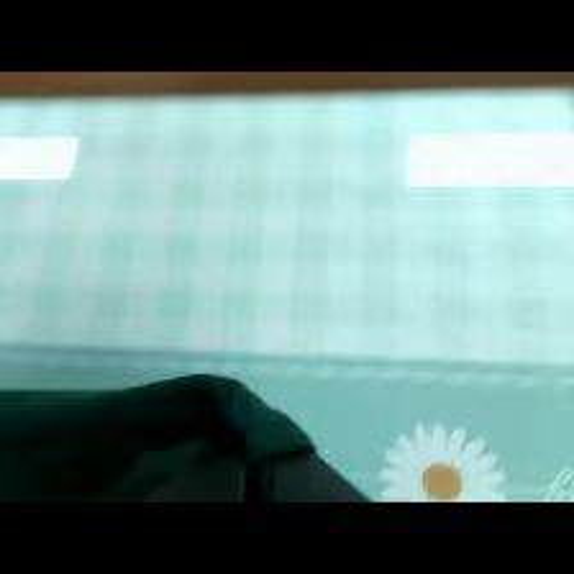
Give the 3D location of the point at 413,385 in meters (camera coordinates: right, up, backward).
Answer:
(0.172, -0.068, -0.612)

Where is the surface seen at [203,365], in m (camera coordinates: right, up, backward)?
(-0.050, -0.049, -0.652)

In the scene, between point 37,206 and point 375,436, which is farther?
point 37,206

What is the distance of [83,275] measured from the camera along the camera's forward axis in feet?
2.325

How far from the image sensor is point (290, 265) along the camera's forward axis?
685 mm

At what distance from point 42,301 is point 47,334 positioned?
0.044 metres

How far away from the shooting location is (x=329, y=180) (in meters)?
0.724

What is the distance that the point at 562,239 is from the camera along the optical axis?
2.173ft

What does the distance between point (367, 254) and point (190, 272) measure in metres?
0.208

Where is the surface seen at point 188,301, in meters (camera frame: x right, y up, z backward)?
(-0.070, 0.023, -0.683)

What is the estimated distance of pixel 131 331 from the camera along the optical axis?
67.7cm

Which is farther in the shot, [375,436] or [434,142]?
[434,142]

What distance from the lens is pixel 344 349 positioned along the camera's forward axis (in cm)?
63.8

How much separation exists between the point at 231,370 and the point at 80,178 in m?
0.333

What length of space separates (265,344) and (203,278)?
0.368 feet

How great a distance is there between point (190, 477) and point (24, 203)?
698mm

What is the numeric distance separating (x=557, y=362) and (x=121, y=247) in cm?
50.4

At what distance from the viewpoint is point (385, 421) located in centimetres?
60.1

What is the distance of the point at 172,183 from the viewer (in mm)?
746

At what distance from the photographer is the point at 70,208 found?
0.746 metres
